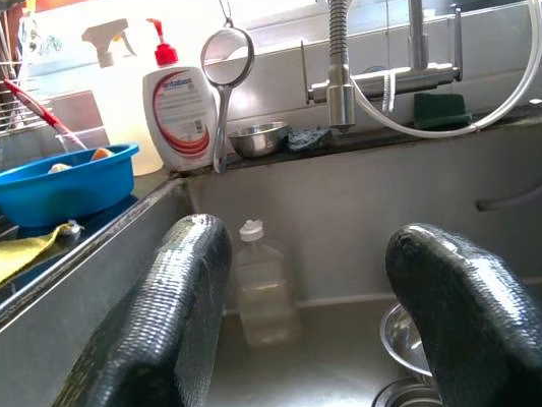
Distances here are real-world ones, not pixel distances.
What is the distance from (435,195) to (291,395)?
0.984ft

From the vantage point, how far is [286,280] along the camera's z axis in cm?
52.5

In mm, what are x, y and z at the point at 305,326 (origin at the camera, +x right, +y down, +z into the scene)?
(49, 170, 551)

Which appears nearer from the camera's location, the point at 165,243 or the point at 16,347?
the point at 165,243

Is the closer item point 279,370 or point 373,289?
point 279,370

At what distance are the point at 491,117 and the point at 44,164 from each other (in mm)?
544

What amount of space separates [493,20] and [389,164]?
8.58 inches

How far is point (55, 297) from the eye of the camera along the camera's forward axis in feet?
0.96

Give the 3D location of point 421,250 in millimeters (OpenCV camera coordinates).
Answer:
(33, 10, 85)

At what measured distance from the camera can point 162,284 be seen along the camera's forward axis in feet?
0.21

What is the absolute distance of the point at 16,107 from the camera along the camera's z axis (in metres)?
0.55

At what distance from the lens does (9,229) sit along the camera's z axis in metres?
0.44

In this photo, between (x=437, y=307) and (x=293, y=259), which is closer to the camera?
(x=437, y=307)

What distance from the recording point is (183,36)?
55.0 centimetres

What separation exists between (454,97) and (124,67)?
439 millimetres

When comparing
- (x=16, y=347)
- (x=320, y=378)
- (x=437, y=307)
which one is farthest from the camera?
(x=320, y=378)

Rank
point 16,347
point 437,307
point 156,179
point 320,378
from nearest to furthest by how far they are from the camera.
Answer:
point 437,307, point 16,347, point 320,378, point 156,179

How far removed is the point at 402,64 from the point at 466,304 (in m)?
0.50

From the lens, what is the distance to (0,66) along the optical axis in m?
0.53

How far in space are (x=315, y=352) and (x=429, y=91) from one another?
1.219 ft

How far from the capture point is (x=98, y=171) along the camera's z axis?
0.42 m

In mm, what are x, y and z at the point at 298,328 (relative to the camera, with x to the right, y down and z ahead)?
(39, 169, 540)

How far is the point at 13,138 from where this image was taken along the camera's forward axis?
0.56 m
